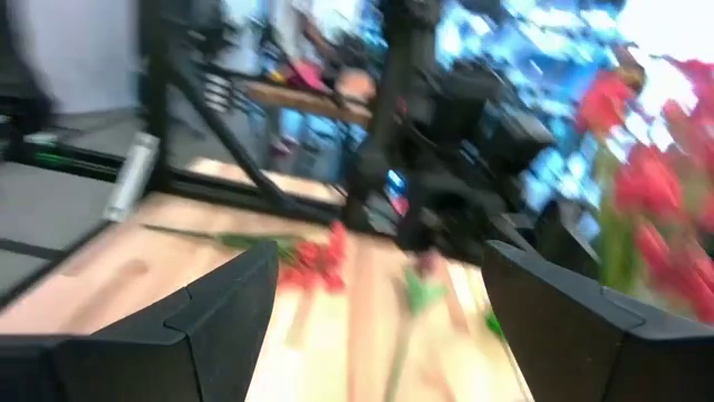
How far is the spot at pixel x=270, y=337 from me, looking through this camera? 17.0 inches.
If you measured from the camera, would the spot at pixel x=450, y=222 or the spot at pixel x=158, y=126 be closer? The spot at pixel x=450, y=222.
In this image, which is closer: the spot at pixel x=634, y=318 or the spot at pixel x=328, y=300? The spot at pixel x=634, y=318.
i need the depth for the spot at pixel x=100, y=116 117.6 inches.
